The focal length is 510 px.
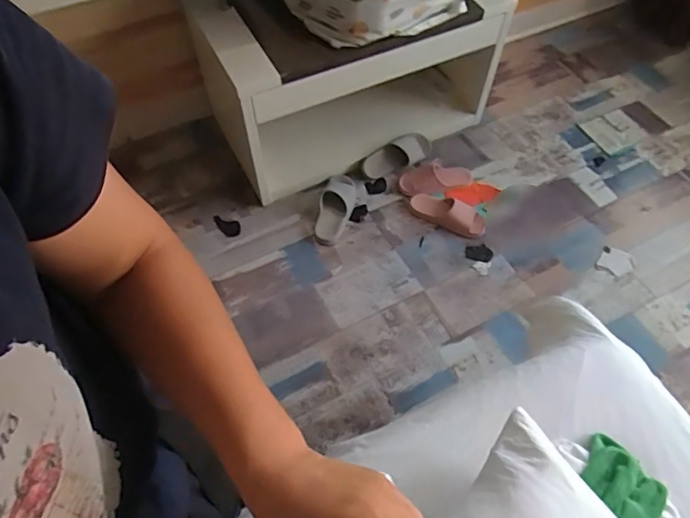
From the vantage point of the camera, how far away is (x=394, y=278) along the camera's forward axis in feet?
4.79

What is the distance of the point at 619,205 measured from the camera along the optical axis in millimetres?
1587

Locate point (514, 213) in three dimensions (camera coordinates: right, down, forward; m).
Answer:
(0.512, -0.137, 1.551)

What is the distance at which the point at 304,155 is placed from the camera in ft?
4.74

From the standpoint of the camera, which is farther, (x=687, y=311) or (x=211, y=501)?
(x=687, y=311)

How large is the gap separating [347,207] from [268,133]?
34.9 cm

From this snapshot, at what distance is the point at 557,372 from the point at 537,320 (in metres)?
0.27

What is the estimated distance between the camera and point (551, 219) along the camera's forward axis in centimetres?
153.9

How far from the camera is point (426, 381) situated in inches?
51.54

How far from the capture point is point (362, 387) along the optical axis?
129.6cm

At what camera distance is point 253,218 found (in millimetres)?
1560

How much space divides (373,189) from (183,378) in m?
1.29

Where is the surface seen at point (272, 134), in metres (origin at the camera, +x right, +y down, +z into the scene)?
(-0.189, -0.325, 1.336)

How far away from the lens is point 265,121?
1.29m

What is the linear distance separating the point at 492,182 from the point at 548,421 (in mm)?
1003

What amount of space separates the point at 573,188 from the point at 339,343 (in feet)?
2.95

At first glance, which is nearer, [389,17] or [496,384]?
[496,384]

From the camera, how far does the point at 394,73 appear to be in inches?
56.47

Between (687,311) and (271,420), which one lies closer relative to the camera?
(271,420)

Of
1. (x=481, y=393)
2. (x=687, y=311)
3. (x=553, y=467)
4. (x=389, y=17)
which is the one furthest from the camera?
(x=687, y=311)

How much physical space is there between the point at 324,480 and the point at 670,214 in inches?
62.97

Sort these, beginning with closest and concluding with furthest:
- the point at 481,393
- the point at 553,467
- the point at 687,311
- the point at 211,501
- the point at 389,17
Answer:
the point at 211,501 < the point at 553,467 < the point at 481,393 < the point at 389,17 < the point at 687,311

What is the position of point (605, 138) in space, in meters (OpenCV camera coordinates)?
(0.878, -0.407, 1.727)
